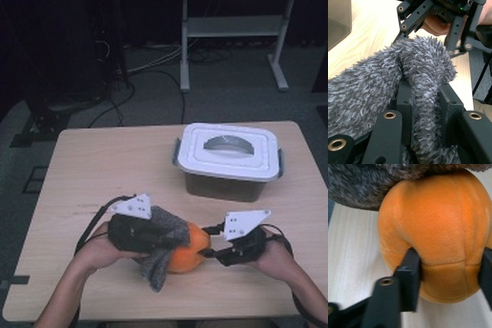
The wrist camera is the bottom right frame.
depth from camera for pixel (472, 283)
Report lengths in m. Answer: Approximately 0.085m.
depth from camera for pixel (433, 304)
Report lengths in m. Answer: Approximately 0.166m.
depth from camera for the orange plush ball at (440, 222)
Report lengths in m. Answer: Approximately 0.075m.
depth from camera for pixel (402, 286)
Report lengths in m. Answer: Approximately 0.072m.
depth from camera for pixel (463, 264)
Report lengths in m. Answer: Approximately 0.078m.
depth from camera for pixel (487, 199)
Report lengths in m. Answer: Approximately 0.085m.
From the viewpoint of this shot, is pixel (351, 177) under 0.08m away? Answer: No.
